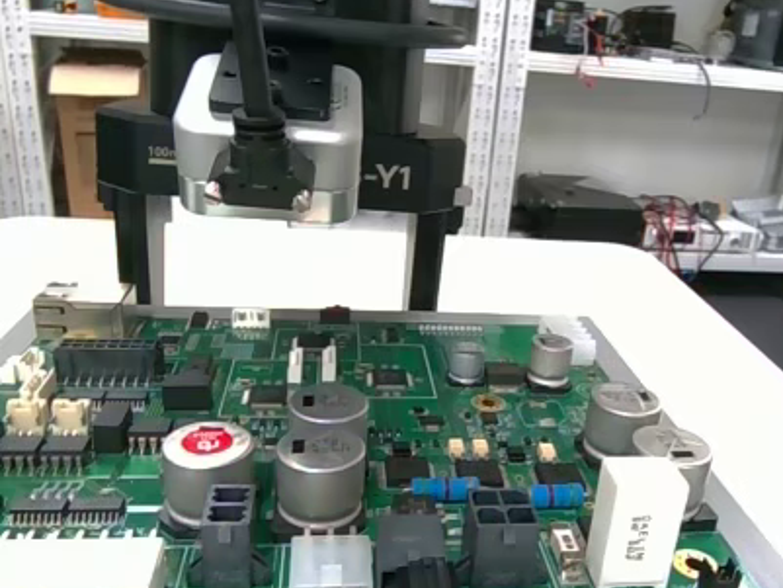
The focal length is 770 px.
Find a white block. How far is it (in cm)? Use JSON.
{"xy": [639, 514], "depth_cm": 14.1}
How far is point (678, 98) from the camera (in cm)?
283.9
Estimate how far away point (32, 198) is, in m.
2.300
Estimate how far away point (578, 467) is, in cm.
18.7
